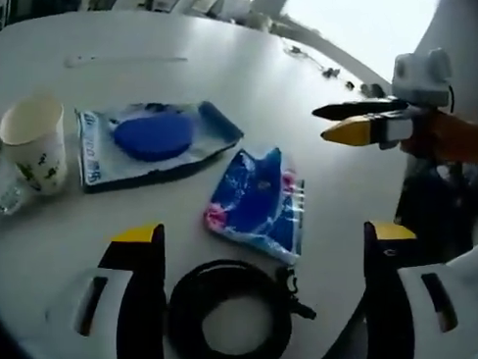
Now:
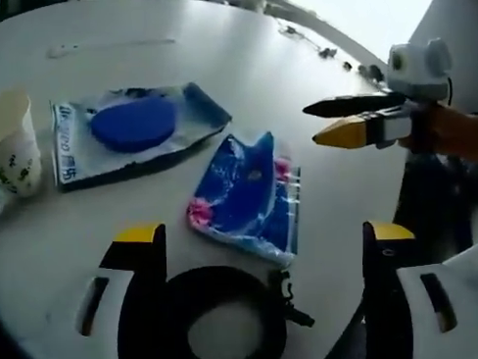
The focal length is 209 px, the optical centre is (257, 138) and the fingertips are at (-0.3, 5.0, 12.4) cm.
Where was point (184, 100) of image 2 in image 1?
[199, 116]
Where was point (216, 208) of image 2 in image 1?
[230, 212]
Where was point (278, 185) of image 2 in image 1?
[284, 195]
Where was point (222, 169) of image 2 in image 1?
[235, 179]
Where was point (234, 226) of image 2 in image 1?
[245, 228]
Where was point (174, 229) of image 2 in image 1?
[192, 229]
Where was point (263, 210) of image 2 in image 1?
[272, 214]
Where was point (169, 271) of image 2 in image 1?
[172, 269]
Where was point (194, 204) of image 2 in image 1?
[210, 209]
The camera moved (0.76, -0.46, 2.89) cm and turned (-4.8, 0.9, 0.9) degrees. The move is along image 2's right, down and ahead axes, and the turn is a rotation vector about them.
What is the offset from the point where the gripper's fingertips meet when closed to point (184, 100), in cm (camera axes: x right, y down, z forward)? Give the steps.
Same point in image 1: (199, 116)
Lens distortion: too large to triangulate
Estimated depth ~ 27.2 cm
Right of the camera ~ -10.1 cm
Down from the camera ~ -5.2 cm
Offset = (right, down, depth) - fingertips = (-10.1, -5.2, 27.2) - (-0.3, 5.0, 12.4) = (-9.8, -10.2, 14.8) cm
Between the fingers? no
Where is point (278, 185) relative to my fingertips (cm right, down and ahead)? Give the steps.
Same point in image 1: (284, 195)
Lens distortion: small
Corrected for the turn = (284, 195) rotated by (4.8, -0.9, -0.9) degrees = (281, 176)
Parallax in y = 176 - 185 = -9 px, too small to triangulate
Estimated depth ~ 23.6 cm
Right of the camera ~ 2.4 cm
Down from the camera ~ 5.5 cm
Offset = (right, down, depth) - fingertips = (2.4, 5.5, 23.6) - (-0.3, 5.0, 12.4) = (2.7, 0.5, 11.2) cm
Between the fingers? no
